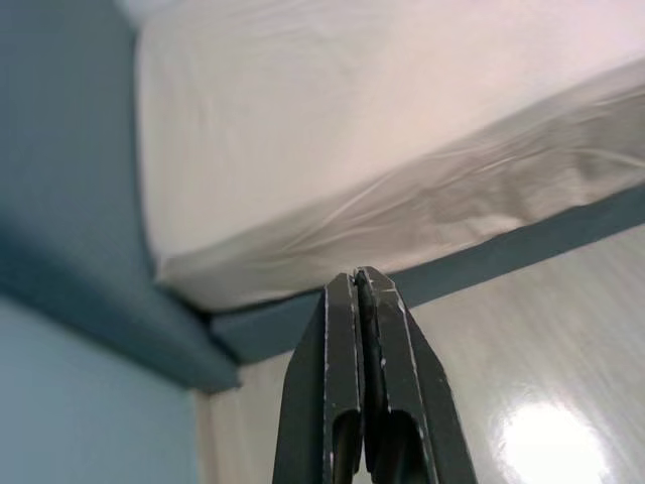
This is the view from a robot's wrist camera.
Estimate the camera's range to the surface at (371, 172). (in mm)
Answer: 558mm
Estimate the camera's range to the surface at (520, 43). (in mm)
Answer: 608mm
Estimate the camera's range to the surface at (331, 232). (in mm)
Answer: 604mm
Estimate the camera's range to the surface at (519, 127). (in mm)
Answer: 545mm
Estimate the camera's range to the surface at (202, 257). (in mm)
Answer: 587mm
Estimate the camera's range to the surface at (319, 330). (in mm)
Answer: 81mm
